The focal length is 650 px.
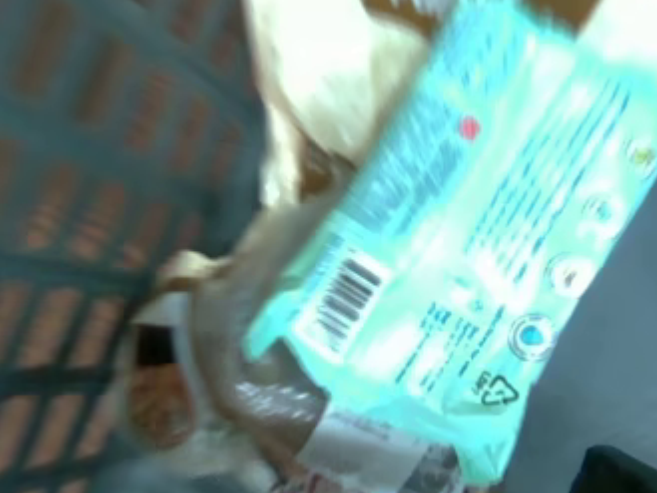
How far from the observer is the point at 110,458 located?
24.0 centimetres

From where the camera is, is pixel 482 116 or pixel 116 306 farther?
pixel 116 306

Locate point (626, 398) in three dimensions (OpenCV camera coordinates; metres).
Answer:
(0.093, 0.048, 0.215)

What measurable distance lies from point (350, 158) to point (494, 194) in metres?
0.042

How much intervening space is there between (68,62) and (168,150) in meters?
0.053

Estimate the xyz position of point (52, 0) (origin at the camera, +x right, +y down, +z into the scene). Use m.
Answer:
(-0.064, -0.057, 0.144)

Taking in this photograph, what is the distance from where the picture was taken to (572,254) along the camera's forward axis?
0.177m

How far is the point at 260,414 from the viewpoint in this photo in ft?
0.622

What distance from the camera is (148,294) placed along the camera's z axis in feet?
0.730

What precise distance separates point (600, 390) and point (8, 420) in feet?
0.605

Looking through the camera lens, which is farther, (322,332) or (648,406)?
(648,406)

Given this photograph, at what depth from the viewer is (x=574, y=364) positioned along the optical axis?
0.219 meters

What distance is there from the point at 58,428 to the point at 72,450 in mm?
15

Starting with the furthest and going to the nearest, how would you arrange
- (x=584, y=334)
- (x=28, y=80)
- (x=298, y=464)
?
1. (x=584, y=334)
2. (x=298, y=464)
3. (x=28, y=80)

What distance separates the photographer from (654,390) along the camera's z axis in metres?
0.214

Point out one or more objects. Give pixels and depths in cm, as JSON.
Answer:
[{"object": "teal packet", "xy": [472, 226], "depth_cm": 17.8}]

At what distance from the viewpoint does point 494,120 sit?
18.0 centimetres

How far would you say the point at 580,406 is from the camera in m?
0.218
